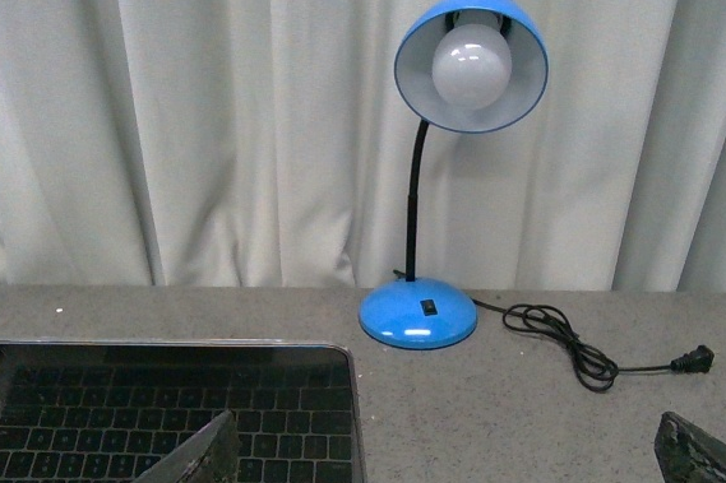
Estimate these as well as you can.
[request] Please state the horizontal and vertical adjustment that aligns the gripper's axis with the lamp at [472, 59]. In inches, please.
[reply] 1.8 in to the right / 1.8 in up
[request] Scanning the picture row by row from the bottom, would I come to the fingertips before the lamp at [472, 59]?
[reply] Yes
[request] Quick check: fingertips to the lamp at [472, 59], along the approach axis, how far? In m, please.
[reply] About 0.329 m
